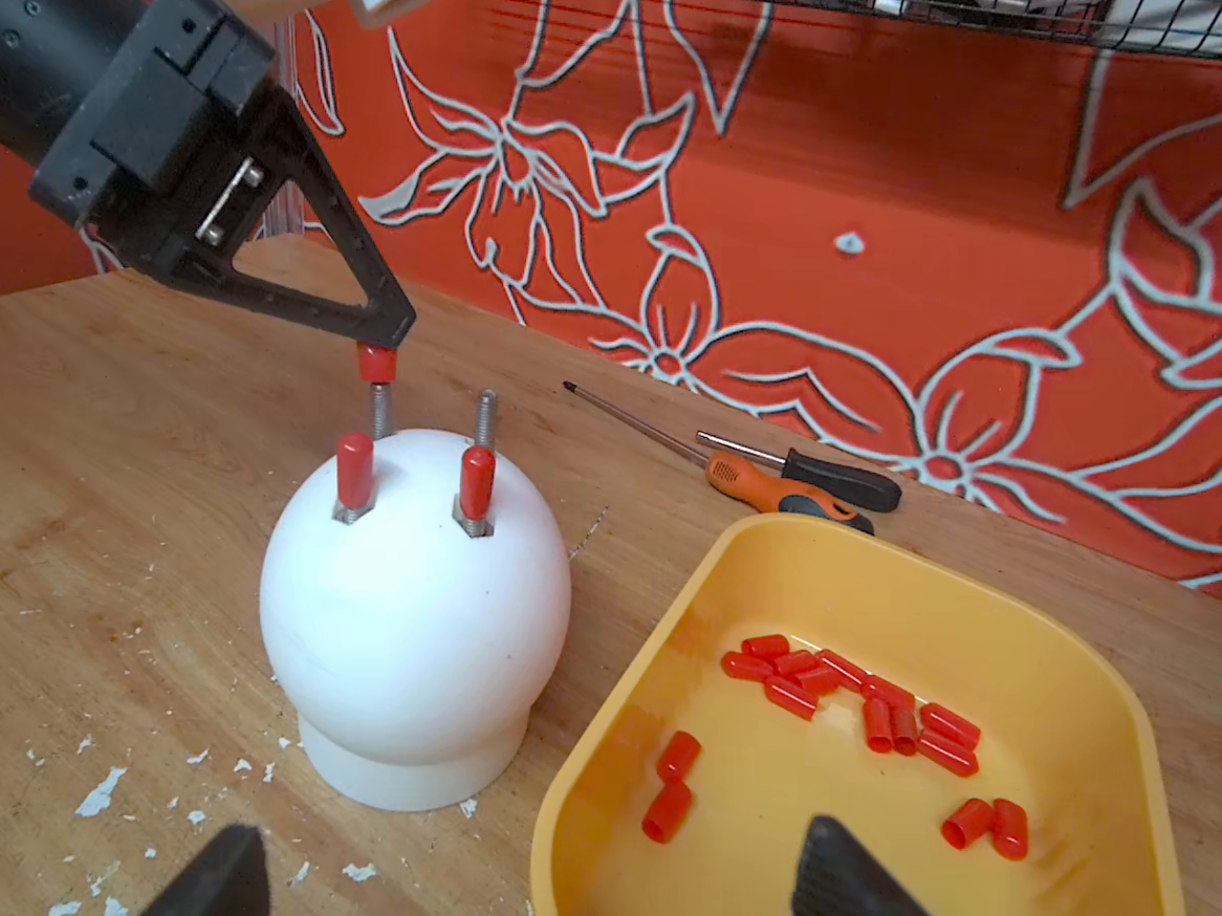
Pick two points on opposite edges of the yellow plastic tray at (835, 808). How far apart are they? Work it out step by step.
Real span: about 20.5 cm
Edge pixels: (541, 808), (1164, 808)
Span in the image = 1164 - 541 = 623 px
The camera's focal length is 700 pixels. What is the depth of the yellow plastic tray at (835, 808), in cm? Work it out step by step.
Distance = focal length * real span / span in the image = 700 * 20.5 / 623 = 23.0 cm
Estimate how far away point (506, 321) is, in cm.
69.1
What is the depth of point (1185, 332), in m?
0.433
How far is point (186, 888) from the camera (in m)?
0.079
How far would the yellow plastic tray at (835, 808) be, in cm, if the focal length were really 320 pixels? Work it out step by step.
Distance = focal length * real span / span in the image = 320 * 20.5 / 623 = 10.5 cm
